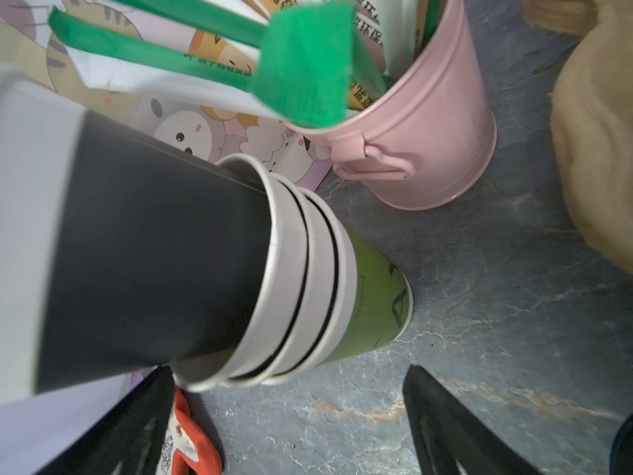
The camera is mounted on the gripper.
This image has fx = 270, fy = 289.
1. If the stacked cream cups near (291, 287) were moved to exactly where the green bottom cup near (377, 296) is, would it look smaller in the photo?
yes
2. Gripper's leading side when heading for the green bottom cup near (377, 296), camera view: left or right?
right
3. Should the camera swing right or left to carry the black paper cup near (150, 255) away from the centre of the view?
right
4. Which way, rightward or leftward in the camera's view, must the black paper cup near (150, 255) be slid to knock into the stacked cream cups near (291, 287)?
rightward
